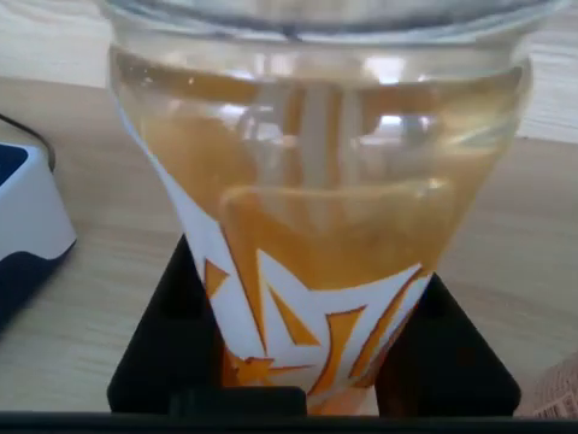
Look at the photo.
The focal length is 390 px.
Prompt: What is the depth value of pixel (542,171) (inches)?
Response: Maybe 13.2 inches.

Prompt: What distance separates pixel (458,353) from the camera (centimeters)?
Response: Pixel (458,353) sits about 7.4 centimeters away.

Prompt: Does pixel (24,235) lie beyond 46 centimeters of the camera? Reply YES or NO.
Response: NO

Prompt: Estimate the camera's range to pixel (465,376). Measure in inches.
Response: The camera is 2.8 inches from pixel (465,376).

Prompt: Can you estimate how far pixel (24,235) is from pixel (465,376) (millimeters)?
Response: Around 201 millimeters.

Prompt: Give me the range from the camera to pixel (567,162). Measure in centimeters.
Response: Roughly 35.0 centimeters.

